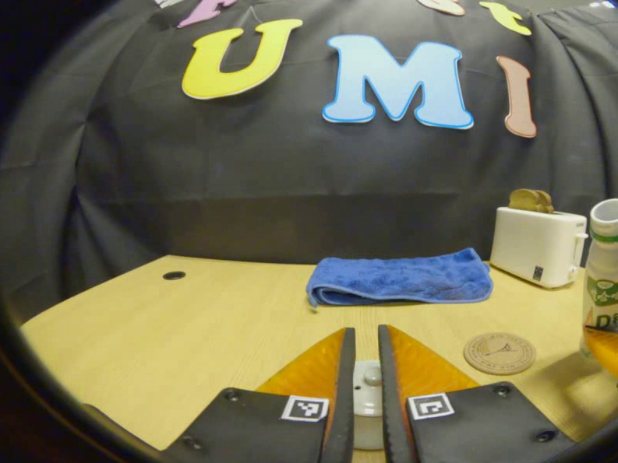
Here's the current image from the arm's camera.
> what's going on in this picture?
a gripper is reaching over a light wooden table with a folded cloth, a toaster, a round coaster and a bottle on it, in front of a dark curtain with colourful letters.
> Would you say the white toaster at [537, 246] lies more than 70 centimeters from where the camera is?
no
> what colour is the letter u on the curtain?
yellow
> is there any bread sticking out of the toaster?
yes, there is
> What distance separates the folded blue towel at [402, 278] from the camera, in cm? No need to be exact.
41
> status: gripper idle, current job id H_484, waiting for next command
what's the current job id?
H_484
